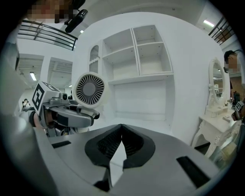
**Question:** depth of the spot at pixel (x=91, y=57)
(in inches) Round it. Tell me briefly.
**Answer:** About 26 in.

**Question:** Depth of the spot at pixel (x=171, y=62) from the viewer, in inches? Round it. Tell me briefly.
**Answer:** About 14 in from the camera.

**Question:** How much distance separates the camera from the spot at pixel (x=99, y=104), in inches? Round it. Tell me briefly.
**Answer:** 4 in.

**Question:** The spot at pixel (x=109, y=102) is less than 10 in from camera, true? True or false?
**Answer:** False

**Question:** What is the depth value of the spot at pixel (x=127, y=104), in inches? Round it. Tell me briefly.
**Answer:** About 32 in.

